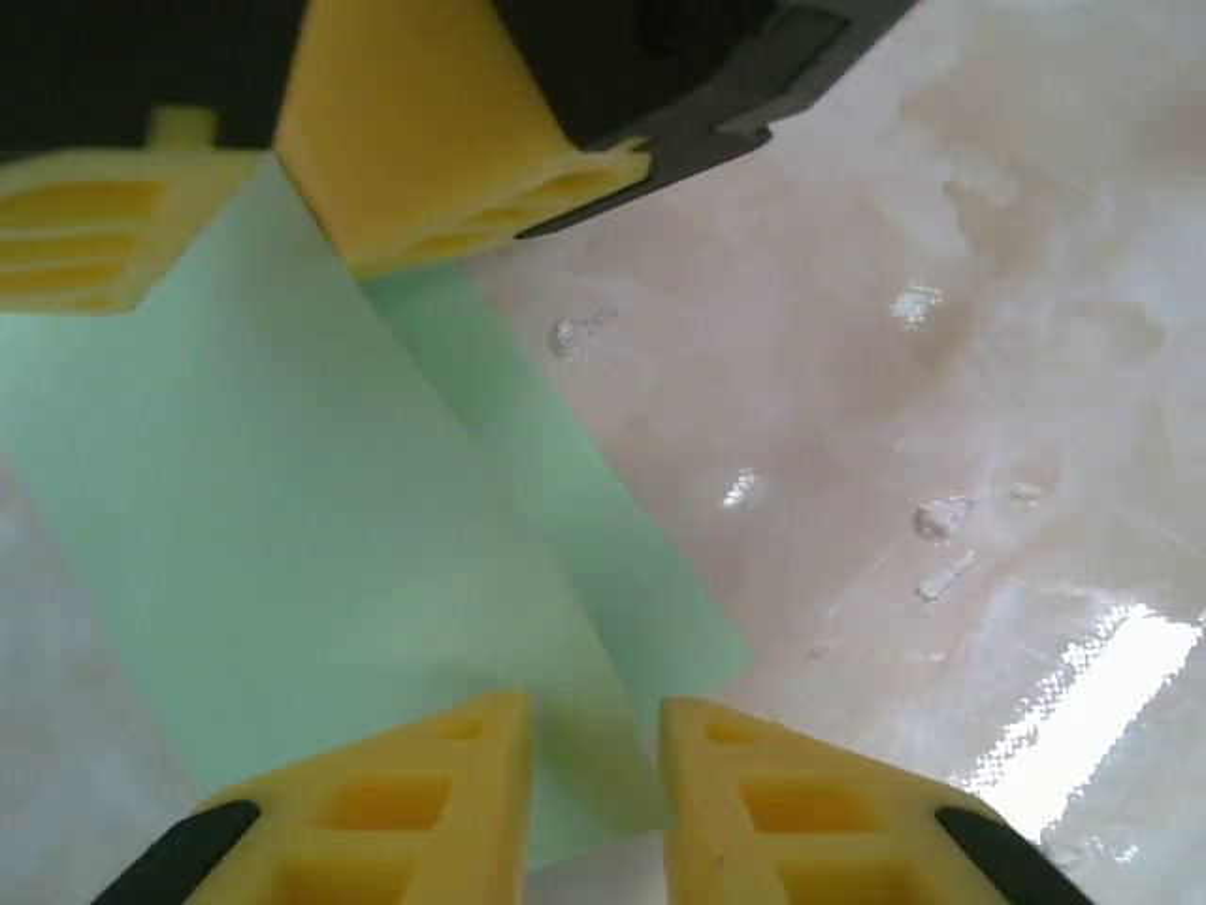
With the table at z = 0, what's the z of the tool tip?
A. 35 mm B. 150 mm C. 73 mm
A.

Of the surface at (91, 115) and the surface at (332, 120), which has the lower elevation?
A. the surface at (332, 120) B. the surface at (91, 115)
A.

